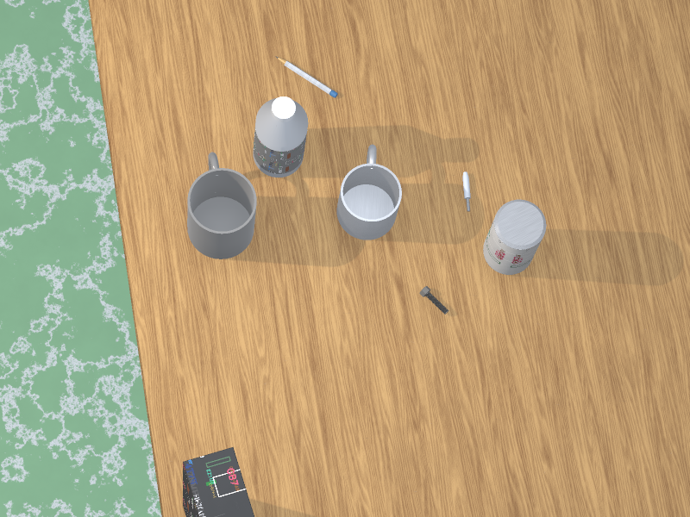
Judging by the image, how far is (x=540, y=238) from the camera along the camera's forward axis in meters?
2.931

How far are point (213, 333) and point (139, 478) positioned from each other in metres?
0.881

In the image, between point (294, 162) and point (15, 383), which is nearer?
point (294, 162)

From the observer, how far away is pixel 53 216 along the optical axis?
3935 mm

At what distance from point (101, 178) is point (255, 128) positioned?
104.4cm

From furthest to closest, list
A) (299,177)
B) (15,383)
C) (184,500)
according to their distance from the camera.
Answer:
(15,383), (299,177), (184,500)

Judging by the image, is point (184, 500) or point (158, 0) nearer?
point (184, 500)

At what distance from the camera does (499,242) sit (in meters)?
2.939

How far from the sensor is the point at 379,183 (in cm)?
304.7

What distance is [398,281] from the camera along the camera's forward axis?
3028 millimetres

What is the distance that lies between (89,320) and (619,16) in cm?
116.4

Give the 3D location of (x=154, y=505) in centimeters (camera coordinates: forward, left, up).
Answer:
(380.5, 31.0, -40.3)

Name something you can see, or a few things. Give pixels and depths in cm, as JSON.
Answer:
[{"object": "mug", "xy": [369, 199], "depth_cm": 305.4}, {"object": "can", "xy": [514, 237], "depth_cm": 292.7}]

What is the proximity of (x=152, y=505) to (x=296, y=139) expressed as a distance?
1056 millimetres

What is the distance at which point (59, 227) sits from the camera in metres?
3.930

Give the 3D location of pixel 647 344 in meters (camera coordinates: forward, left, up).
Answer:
(3.026, -0.392, -0.111)

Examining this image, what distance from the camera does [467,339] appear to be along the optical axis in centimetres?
301.2

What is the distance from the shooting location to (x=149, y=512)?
12.471 ft
